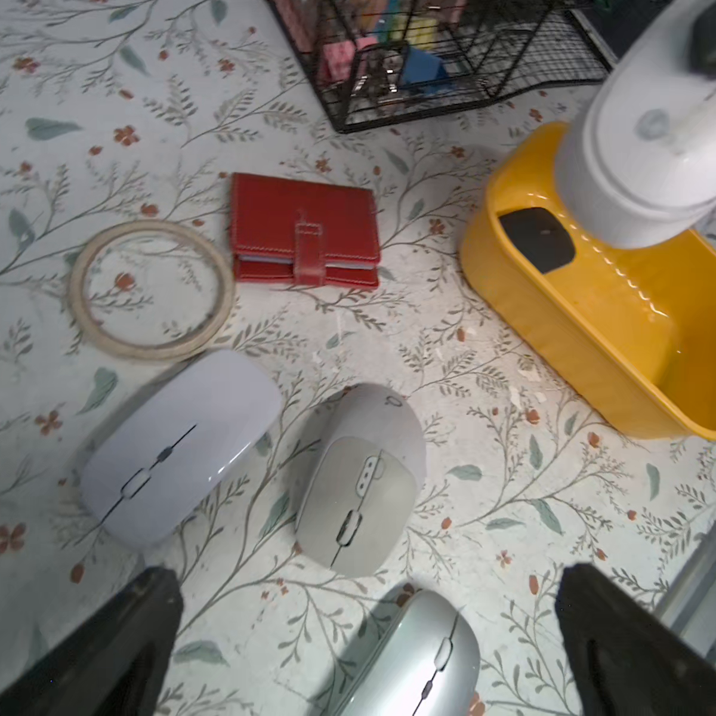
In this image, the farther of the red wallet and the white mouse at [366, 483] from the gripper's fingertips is the red wallet.
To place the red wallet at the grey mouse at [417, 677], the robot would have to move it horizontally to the right in the image.
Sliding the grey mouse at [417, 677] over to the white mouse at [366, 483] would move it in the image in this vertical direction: up.
